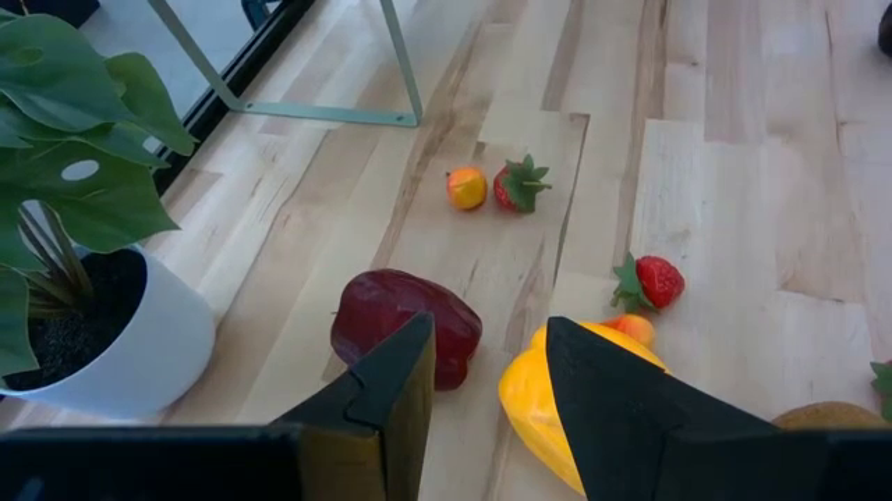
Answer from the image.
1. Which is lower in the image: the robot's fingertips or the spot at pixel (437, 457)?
The spot at pixel (437, 457).
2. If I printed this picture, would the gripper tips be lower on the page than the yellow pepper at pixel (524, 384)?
No.
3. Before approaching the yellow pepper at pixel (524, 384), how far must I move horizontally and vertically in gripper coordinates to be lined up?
1.0 inches right, then 2.9 inches down.
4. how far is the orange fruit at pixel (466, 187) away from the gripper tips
8.9 inches.
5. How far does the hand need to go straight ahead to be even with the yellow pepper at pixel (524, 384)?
3.1 inches.
